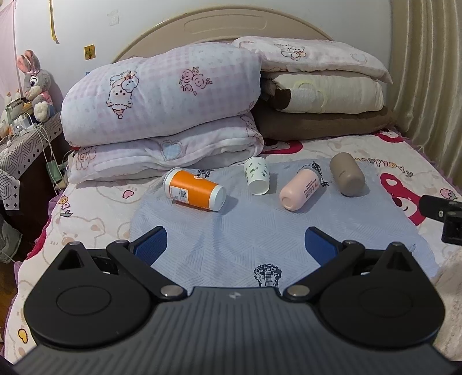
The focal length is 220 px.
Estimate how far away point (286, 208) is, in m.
0.480
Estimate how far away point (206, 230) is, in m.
0.442
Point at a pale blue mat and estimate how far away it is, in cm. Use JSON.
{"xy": [260, 230], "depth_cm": 43.7}
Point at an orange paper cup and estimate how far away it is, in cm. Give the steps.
Location: (194, 190)
Edge pixels: (164, 178), (223, 204)
Size in pixels = sqrt((223 - 164)**2 + (204 - 178)**2) = 64 px
Physical size ~ 15.1 cm
Distance = focal length * physical size / size in pixels = 220 * 15.1 / 64 = 51.9 cm
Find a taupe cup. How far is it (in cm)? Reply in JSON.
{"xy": [346, 173], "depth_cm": 46.9}
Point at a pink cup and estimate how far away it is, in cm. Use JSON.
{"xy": [300, 189], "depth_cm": 45.2}
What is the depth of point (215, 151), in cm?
61.8
